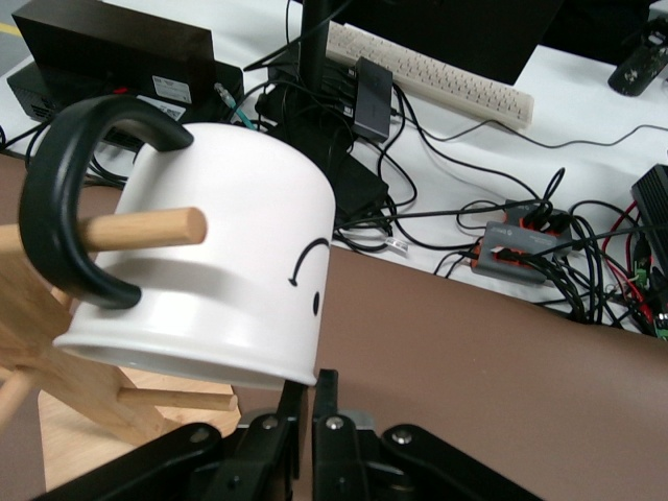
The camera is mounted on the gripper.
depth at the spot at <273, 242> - 0.139 m.
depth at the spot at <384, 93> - 0.657 m.
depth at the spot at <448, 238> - 0.561 m.
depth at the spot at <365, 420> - 0.137 m.
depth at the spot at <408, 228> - 0.562 m.
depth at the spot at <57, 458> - 0.342 m.
